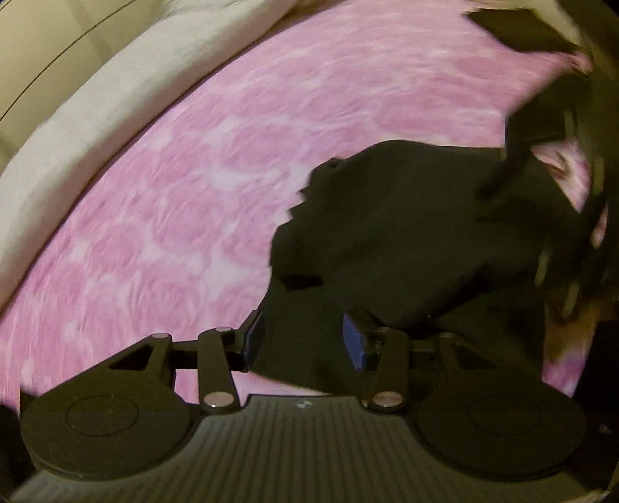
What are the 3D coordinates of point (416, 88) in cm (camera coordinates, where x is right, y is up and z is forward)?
(20.0, 31.6, 44.4)

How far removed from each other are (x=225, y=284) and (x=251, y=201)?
0.126m

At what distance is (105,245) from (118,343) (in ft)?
0.642

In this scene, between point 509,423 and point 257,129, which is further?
point 257,129

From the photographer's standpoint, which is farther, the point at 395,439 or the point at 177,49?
the point at 177,49

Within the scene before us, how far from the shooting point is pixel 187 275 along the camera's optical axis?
1.215 ft

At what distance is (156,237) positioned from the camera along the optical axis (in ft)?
1.354

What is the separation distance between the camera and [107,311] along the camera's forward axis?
37.4 cm

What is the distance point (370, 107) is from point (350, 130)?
0.071 meters

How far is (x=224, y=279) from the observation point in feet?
1.171

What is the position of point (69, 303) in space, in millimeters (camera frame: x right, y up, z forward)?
(-462, -88, 404)

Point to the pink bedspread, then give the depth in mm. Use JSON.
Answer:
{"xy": [193, 173], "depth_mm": 452}

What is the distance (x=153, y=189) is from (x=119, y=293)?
7.79 inches

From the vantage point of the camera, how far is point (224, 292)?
13.75 inches

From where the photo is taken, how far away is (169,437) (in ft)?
0.155

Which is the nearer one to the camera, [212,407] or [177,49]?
[212,407]

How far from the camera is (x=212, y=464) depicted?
0.043 m

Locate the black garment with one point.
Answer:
(406, 240)

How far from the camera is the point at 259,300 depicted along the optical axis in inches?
13.19
